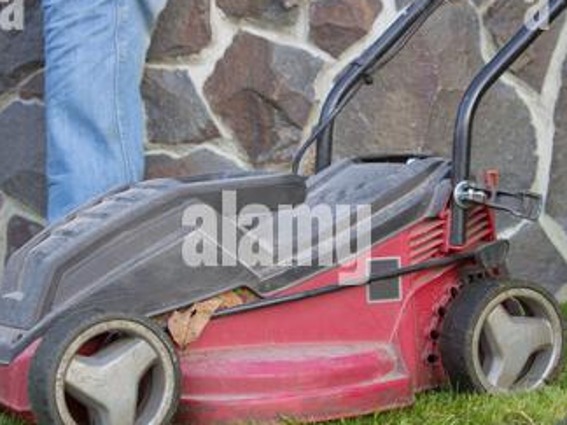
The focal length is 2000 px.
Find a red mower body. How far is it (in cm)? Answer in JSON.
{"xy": [296, 345], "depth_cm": 233.0}
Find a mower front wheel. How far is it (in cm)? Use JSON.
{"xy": [105, 382], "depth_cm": 214.4}
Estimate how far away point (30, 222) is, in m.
3.166
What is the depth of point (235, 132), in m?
3.125
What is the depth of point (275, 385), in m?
2.264
